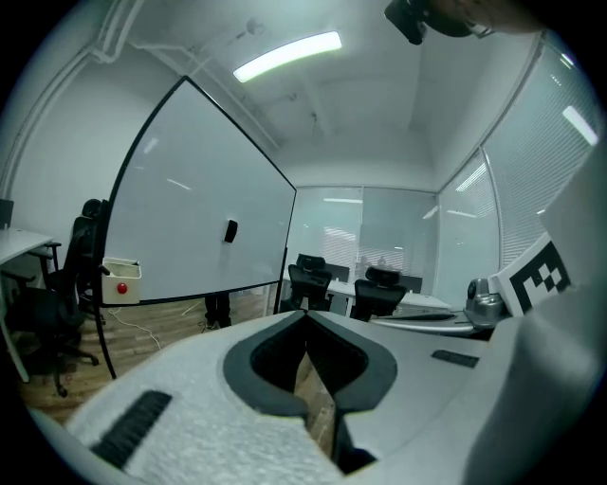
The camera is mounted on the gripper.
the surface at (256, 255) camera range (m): 0.89
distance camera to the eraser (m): 0.66
